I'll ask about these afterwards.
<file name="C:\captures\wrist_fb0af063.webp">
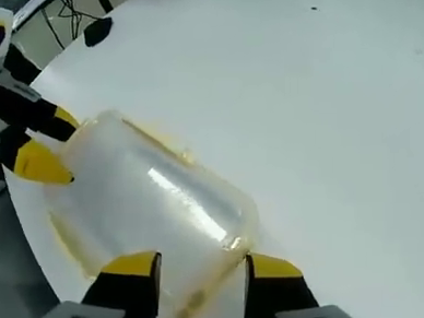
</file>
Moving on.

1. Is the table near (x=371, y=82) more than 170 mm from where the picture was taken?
yes
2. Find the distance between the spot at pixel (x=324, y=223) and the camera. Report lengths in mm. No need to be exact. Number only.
186
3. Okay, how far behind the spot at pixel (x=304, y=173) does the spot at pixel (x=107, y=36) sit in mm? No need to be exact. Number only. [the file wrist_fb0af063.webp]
202
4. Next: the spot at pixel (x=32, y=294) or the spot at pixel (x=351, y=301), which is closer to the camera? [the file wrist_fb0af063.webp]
spot at pixel (x=351, y=301)
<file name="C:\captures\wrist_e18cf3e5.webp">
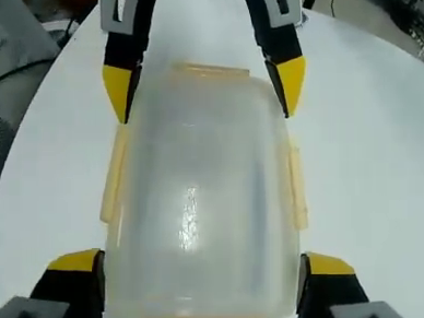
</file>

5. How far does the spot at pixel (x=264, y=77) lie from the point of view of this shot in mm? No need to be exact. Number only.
277
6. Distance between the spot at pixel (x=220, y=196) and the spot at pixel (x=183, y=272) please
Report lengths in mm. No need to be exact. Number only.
63
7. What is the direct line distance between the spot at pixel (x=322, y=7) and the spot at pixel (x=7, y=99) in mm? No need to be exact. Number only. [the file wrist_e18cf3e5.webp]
2768
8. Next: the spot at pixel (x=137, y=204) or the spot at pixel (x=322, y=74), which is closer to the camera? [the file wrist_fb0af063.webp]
spot at pixel (x=137, y=204)
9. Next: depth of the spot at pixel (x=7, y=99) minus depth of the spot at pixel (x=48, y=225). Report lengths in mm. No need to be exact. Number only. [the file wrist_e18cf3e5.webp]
40
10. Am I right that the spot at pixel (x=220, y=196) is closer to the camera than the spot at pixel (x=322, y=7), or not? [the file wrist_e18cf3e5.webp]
yes
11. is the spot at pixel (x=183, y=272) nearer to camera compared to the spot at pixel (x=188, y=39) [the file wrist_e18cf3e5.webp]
yes
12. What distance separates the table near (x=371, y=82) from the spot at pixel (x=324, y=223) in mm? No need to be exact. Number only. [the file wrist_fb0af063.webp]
198
